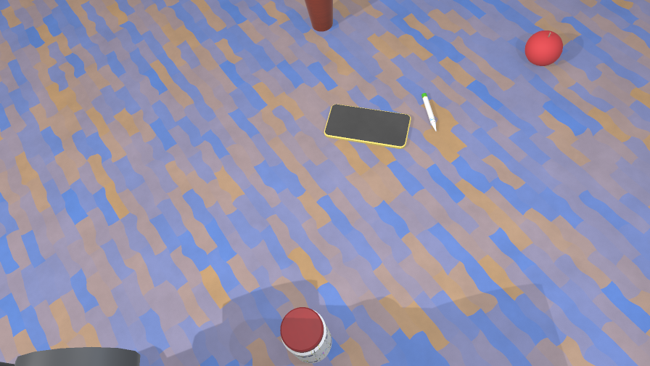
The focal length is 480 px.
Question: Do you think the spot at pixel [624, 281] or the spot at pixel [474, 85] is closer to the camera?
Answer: the spot at pixel [624, 281]

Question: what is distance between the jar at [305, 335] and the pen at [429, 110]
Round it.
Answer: 0.50m

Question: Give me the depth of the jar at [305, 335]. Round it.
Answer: 0.66m

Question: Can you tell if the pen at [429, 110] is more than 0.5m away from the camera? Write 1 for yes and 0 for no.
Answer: 1

